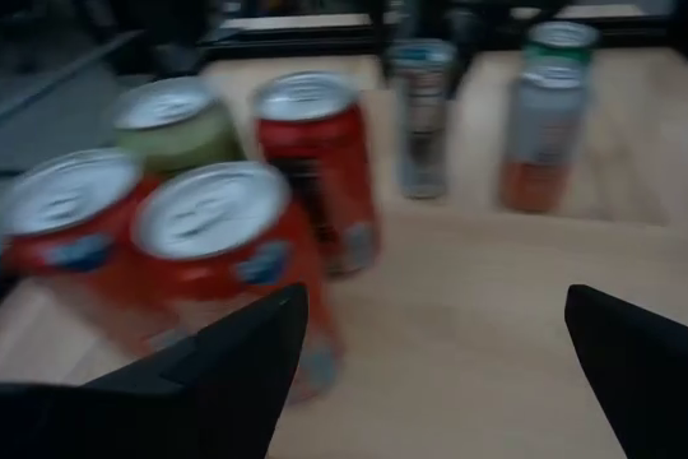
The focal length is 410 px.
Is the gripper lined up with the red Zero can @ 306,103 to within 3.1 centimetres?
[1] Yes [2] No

[2]

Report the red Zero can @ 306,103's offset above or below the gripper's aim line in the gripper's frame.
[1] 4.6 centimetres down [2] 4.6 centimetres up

[2]

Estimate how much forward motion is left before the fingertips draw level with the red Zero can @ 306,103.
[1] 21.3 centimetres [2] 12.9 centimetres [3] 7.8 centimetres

[2]

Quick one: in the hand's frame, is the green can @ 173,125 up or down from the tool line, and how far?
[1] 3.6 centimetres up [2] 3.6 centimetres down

[1]

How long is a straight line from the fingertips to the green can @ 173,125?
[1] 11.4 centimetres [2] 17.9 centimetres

[2]

